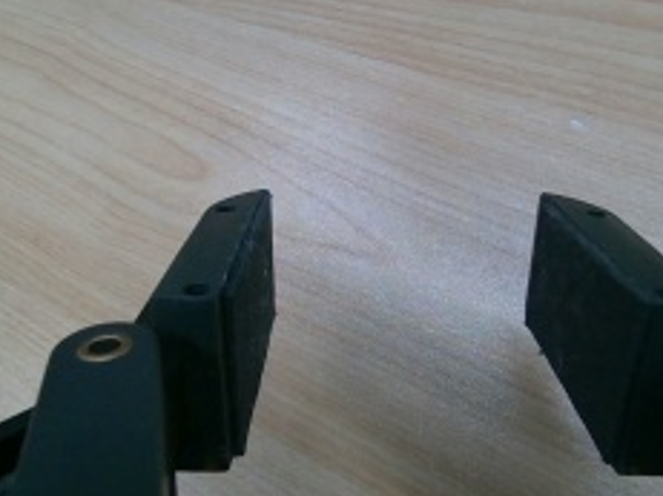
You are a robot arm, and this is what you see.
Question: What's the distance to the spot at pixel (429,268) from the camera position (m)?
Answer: 0.127 meters

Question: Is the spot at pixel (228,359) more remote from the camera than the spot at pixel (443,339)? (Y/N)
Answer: N

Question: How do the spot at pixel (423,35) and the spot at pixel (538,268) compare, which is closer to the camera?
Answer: the spot at pixel (538,268)

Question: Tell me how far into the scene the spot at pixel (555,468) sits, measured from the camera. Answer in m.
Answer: 0.105 meters

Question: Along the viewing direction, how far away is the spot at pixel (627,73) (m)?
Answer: 0.141 meters

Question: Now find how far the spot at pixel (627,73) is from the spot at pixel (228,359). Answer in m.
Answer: 0.118 meters

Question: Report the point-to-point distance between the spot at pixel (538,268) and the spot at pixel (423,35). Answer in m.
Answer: 0.084 meters

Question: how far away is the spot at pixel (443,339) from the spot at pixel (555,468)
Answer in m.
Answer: 0.029 meters

